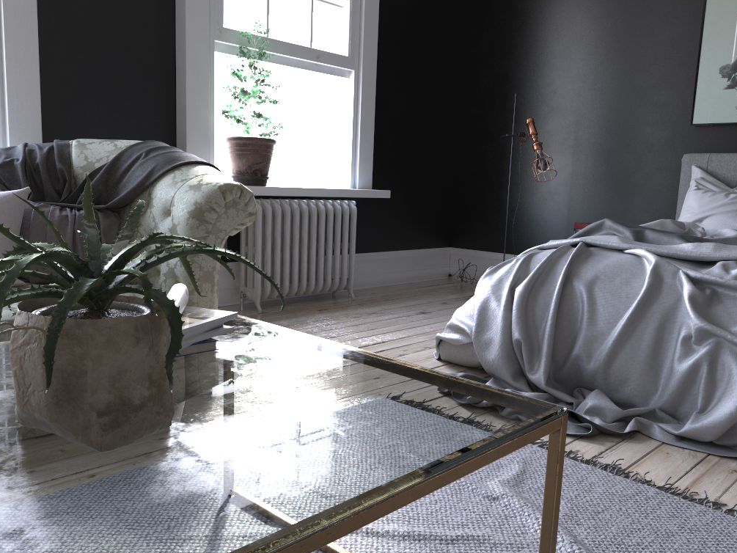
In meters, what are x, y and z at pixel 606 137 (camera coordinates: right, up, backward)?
(2.09, 1.22, -5.71)

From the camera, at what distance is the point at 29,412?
0.93 m

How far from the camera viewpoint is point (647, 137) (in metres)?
5.47

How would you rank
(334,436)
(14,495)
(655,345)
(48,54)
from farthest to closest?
(48,54) > (655,345) > (334,436) > (14,495)

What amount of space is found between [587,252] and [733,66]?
275 cm

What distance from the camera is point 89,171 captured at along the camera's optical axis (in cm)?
325

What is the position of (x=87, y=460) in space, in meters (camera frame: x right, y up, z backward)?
(-0.39, -0.25, -0.89)

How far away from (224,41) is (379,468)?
4.28 meters

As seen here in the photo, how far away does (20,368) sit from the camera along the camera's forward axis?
0.91 m

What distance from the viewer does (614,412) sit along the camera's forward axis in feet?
8.70

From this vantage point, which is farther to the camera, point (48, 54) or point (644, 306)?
point (48, 54)

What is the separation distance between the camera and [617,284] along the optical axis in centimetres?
299

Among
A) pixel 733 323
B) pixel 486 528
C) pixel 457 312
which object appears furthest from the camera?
pixel 457 312

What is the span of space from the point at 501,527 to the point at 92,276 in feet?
4.50

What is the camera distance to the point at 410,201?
21.0 feet

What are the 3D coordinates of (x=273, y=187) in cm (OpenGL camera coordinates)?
(-70, 66, -482)

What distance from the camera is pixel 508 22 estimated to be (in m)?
6.30

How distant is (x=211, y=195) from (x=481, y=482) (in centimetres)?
167

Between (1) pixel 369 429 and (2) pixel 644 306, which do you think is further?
(2) pixel 644 306

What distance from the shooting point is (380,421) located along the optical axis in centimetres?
108

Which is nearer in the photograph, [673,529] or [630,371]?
[673,529]

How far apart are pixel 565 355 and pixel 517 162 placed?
146 inches

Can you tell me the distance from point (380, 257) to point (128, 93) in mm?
2728
